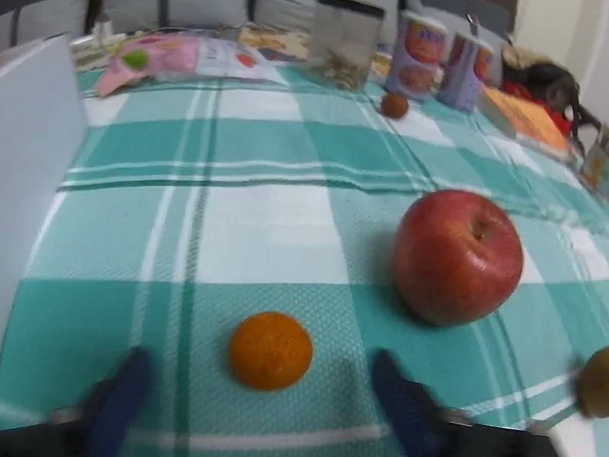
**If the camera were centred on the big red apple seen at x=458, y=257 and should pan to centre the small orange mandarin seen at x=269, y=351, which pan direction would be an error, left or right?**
Right

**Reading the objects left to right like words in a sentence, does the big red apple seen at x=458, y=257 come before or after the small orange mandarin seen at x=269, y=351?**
After

